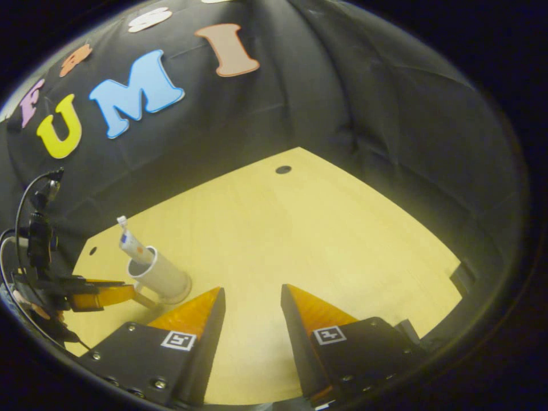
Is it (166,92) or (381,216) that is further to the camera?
(166,92)

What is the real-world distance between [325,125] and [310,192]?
40.0 cm

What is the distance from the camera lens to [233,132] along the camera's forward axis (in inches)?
24.43

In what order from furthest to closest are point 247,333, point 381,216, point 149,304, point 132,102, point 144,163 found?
1. point 144,163
2. point 132,102
3. point 381,216
4. point 149,304
5. point 247,333

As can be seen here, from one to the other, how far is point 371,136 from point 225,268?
2.225 ft

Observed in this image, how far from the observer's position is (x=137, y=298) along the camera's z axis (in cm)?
22.5

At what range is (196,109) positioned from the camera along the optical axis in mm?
520

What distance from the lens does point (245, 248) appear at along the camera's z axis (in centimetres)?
37.8

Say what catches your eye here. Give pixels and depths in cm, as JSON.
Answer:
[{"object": "tabletop", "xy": [315, 229], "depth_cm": 37.3}, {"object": "toothpaste", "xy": [131, 242], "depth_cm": 21.2}]

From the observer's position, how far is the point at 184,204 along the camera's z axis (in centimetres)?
60.7

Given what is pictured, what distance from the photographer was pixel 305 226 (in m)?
0.39

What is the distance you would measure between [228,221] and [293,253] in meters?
0.21

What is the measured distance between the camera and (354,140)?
26.54 inches

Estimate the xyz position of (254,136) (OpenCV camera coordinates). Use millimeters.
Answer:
(-66, -303, 655)

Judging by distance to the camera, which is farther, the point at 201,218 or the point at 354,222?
the point at 201,218

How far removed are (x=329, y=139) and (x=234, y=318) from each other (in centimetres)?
75.7

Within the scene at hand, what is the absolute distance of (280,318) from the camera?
237 mm

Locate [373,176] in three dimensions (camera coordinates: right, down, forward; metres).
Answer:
(0.408, -0.135, 0.657)
